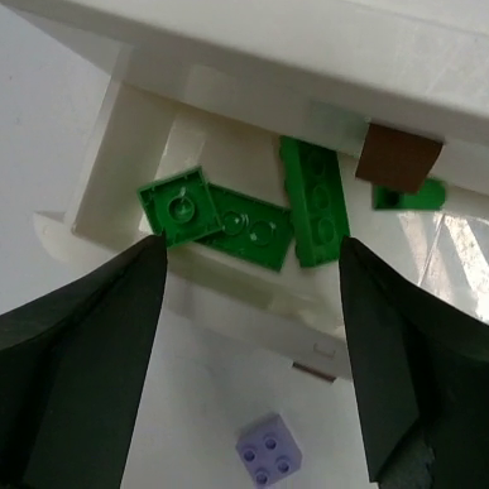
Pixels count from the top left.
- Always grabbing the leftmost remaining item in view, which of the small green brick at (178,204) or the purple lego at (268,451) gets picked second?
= the purple lego
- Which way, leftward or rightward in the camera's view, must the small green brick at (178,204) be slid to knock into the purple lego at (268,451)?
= rightward
